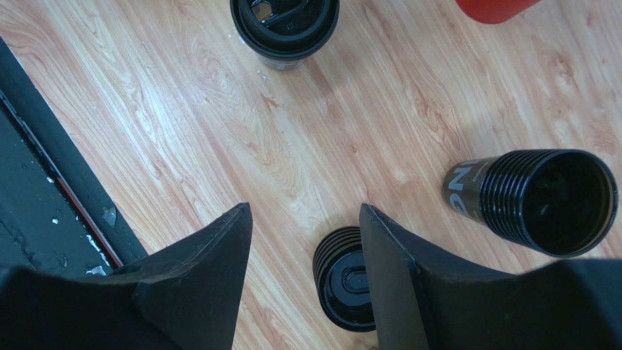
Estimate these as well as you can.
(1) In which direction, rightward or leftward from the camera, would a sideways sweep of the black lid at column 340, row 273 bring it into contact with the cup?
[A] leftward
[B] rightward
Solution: [B] rightward
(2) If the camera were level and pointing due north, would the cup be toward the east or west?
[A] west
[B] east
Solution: [B] east
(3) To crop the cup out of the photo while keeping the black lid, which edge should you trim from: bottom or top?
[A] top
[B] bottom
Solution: [A] top
